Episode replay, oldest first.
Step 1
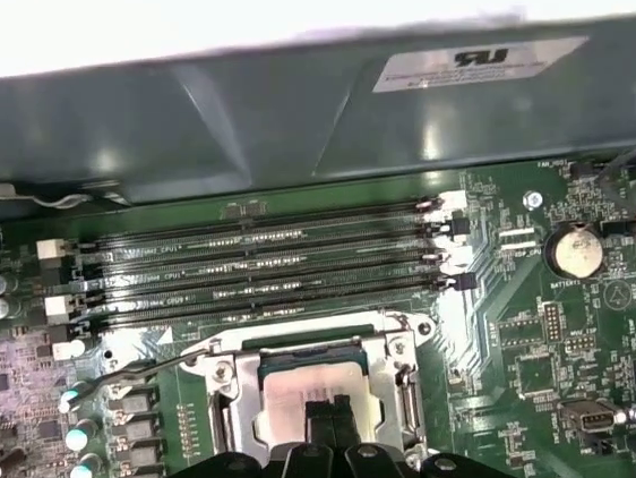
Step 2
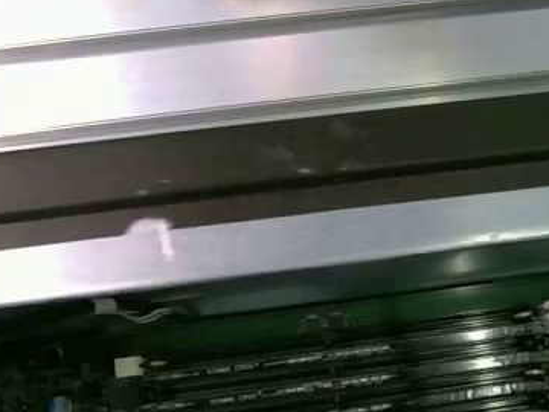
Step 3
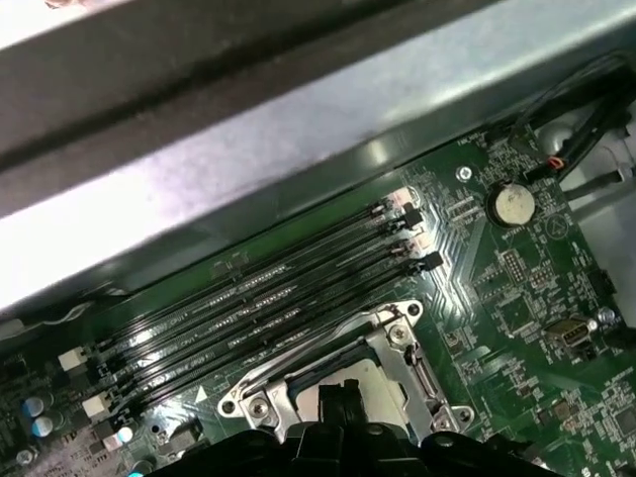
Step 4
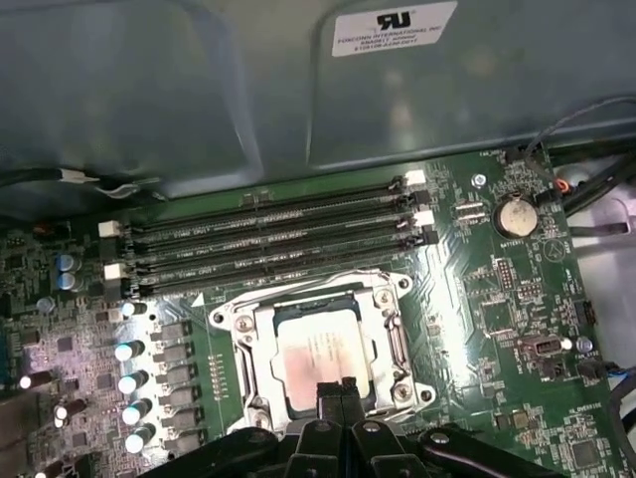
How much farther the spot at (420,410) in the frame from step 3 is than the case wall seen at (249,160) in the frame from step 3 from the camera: 0.14 m.
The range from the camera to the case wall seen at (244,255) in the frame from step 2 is 0.07 m.
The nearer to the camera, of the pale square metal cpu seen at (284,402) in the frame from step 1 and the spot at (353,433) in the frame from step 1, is the spot at (353,433) in the frame from step 1.
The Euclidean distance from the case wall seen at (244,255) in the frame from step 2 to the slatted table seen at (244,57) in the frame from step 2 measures 0.21 m.
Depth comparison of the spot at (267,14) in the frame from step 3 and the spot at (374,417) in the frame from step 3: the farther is the spot at (374,417) in the frame from step 3.
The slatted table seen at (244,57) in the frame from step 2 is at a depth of 0.27 m.
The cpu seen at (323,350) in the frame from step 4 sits 0.19 m from the camera.
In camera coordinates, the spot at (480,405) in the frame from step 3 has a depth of 0.19 m.
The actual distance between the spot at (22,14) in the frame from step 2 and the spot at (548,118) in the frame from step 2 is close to 0.25 m.
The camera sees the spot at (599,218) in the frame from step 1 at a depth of 0.19 m.
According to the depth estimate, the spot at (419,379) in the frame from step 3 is 0.18 m from the camera.
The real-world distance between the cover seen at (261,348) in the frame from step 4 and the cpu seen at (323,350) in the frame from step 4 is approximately 0.03 m.
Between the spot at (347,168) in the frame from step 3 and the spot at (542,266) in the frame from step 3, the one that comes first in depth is the spot at (347,168) in the frame from step 3.
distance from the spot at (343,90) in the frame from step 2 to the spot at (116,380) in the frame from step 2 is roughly 0.15 m
